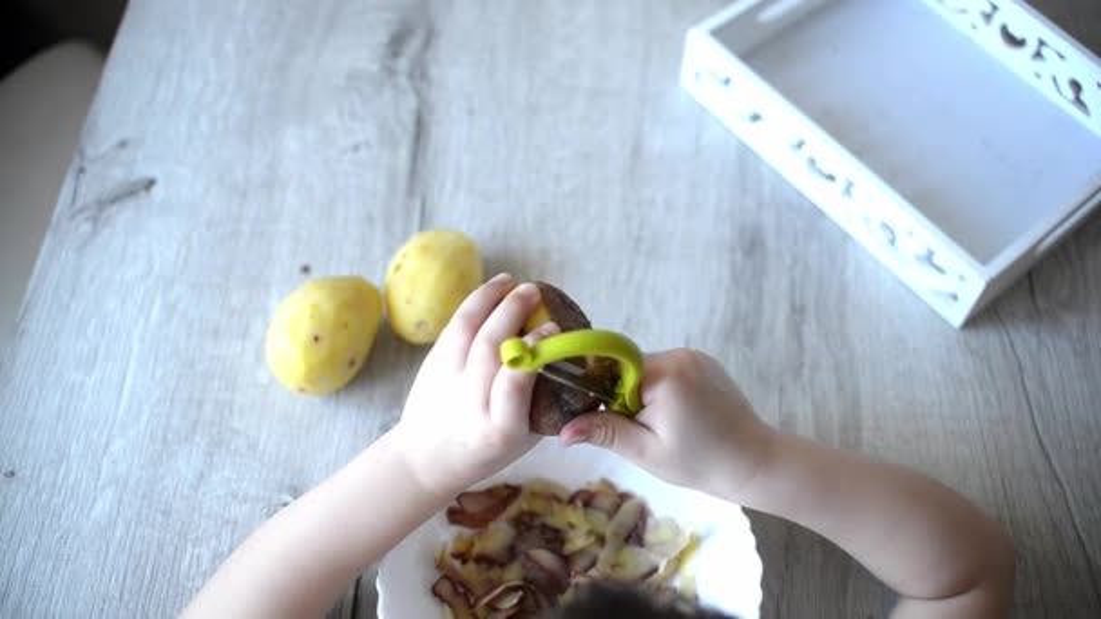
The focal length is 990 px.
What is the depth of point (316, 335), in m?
0.652
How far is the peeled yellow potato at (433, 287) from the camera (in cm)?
66.7
